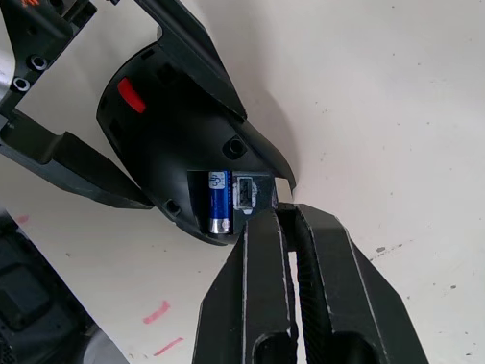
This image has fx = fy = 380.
distance from camera to the receiver at (246,193)? Reply in plain English. Answer: Somewhere near 6.7 inches.
How far away from the viewer does the spot at pixel (245,177) sit? Reply in plain English. Answer: Around 6.6 inches.
How far away from the viewer does the spot at pixel (183,166) sit? Reply in plain English. Answer: Roughly 6.7 inches from the viewpoint.
The spot at pixel (121,320) or the spot at pixel (287,39): which one is nearer the camera? Reply in plain English. Answer: The nearer one is the spot at pixel (287,39).
Would the spot at pixel (208,212) be farther from the viewpoint than the spot at pixel (342,276)? Answer yes or no. Answer: Yes
Judging from the image, how far is the spot at pixel (342,276) from the receiver at (246,193)? Reply in plain English. Answer: About 4.1 inches apart.
Find the distance between the spot at pixel (163,57) and the camera. Reply in plain English. Answer: It's roughly 6.6 inches from the lens.
